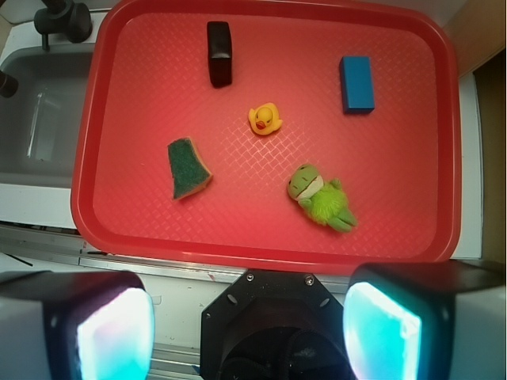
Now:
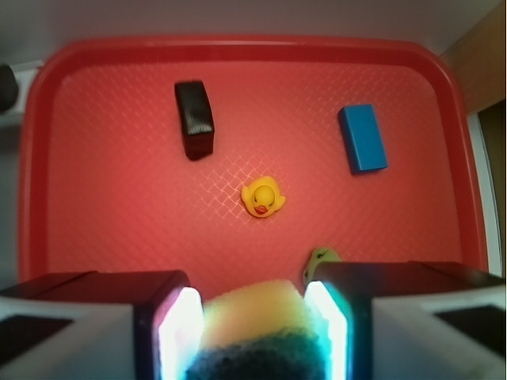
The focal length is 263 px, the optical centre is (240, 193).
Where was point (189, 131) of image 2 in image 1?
[212, 56]
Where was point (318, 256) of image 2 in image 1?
[301, 168]
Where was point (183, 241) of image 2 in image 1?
[199, 147]
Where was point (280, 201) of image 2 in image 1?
[277, 123]
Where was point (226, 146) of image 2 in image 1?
[243, 80]
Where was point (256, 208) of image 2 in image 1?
[257, 123]
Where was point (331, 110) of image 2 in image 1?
[334, 60]
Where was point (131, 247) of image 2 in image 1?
[160, 146]
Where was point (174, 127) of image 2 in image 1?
[205, 62]
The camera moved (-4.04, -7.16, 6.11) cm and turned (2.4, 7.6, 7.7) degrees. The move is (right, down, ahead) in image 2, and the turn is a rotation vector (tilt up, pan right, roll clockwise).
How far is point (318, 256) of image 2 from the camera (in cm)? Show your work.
In image 1: (301, 168)
Lens distortion: small
With the camera's turn undone = (301, 168) rotated by (-2.4, -7.6, -7.7) degrees = (262, 174)
Parallax in y = 174 - 256 = -82 px
Pixels from centre = 174 - 193 = -19 px
Depth = (focal length × move down - pixels from centre × move ahead) / parallax = (263 × (-7.16) - (-19) × 6.11) / (-82) = (-1883.08 - (-116.09)) / (-82) = -1766.99 / (-82) = 21.5 cm
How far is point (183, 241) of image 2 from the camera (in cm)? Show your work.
In image 1: (199, 147)
Lens distortion: small
With the camera's turn undone = (199, 147) rotated by (-2.4, -7.6, -7.7) degrees = (157, 165)
Parallax in y = 165 - 241 = -76 px
Pixels from centre = 165 - 193 = -28 px
Depth = (focal length × move down - pixels from centre × move ahead) / parallax = (263 × (-7.16) - (-28) × 6.11) / (-76) = (-1883.08 - (-171.08)) / (-76) = -1712 / (-76) = 22.5 cm
